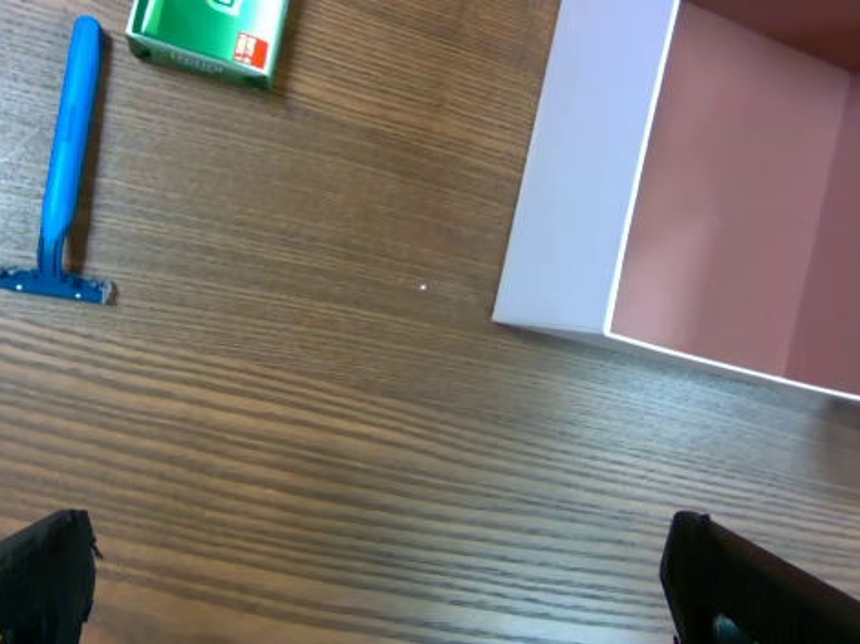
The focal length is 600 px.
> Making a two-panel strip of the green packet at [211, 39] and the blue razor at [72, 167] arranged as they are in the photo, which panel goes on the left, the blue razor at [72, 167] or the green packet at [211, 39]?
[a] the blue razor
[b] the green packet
a
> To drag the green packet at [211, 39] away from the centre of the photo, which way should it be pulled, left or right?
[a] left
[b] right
a
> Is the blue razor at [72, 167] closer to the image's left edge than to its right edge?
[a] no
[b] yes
b
